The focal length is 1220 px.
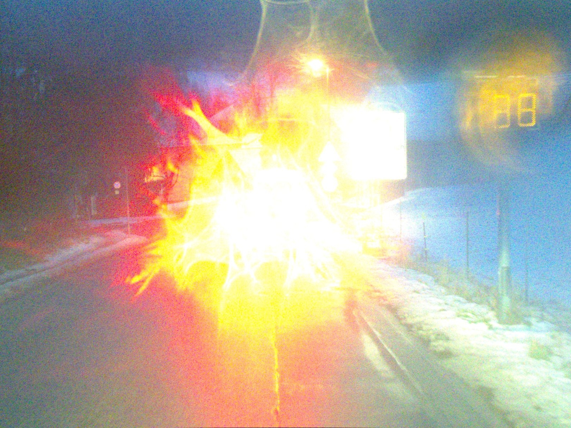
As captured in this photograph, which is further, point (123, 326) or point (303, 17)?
point (303, 17)

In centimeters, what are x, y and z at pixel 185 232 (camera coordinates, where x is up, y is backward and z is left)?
(-40, -2604, 213)

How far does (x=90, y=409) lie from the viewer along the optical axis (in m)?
8.84

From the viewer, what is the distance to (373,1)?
2845 cm

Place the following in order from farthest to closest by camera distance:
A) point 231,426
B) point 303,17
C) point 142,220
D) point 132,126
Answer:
point 142,220 → point 132,126 → point 303,17 → point 231,426

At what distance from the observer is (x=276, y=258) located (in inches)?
1020

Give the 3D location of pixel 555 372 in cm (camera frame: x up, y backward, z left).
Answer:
(-134, -1045, -230)

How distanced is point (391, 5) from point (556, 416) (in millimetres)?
21022

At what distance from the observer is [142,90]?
49988 millimetres

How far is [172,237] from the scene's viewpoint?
2586cm

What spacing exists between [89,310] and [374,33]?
546 inches

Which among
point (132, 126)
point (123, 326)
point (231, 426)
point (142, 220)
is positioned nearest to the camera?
point (231, 426)

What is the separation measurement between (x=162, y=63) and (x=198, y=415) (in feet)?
237

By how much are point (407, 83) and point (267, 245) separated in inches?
222

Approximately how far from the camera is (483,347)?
38.8 ft

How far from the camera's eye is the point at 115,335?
13.8 m

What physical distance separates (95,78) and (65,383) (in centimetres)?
3927

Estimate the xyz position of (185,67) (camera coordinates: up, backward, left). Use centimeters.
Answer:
(938, -7866, 645)

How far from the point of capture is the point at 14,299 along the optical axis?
20313 mm

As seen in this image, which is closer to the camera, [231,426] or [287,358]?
[231,426]

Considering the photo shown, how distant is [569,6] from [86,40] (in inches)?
1494

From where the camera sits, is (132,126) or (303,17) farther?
(132,126)

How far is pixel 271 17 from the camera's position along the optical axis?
2853 cm
